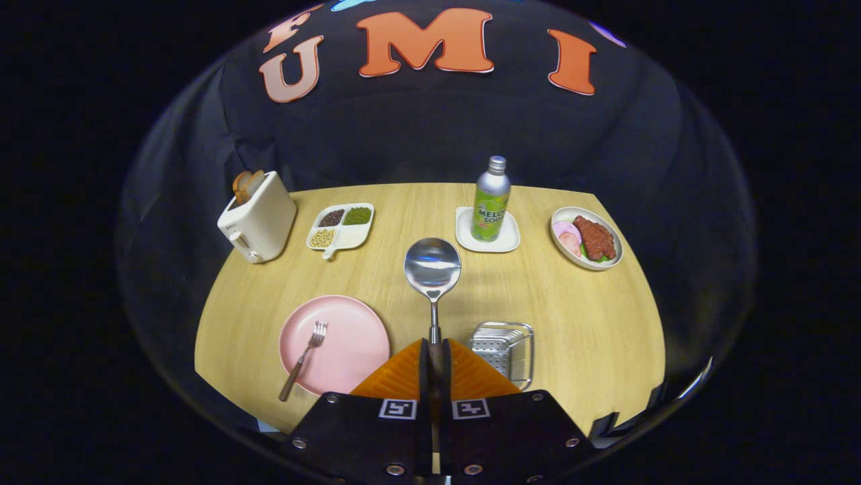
* **the spoon depth:** 15.5cm.
* **line length the fork at pixel (294, 376) to the round wooden table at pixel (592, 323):** 51.6cm.
* **the green bottle width estimate:** 5.6cm.
* **the divided snack dish z-depth:** 49.2cm.
* **the white toaster or the pink plate nearer camera:** The pink plate.
* **distance between the spoon at pixel (432, 269) and the white toaster at pixel (259, 219):** 44.7cm.
